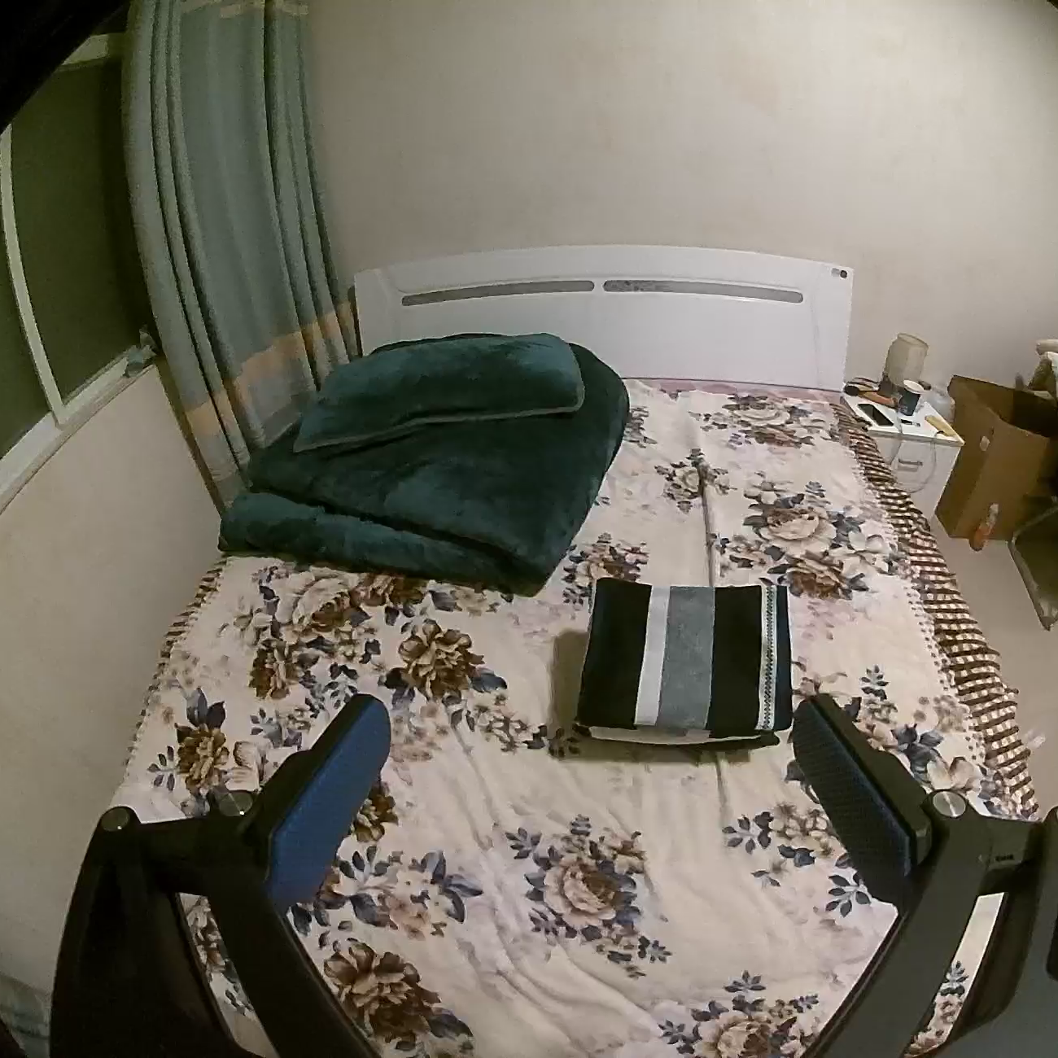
Question: Judging by the image, how wide do you think the striped garment is?
[1] 15.3 cm
[2] 27.9 cm
Answer: [2] 27.9 cm

Question: Tell me the distance between the white headboard at (x=655, y=310) and the floral blanket at (x=533, y=887).
[1] 162.8 cm
[2] 301.2 cm
[3] 88.0 cm
[4] 557.1 cm
Answer: [1] 162.8 cm

Question: In the actual world, the striped garment at (x=682, y=666) is how far from the dark green blanket at (x=456, y=501)?
[1] 51.3 cm
[2] 5.3 cm
[3] 24.0 cm
[4] 11.2 cm
Answer: [1] 51.3 cm

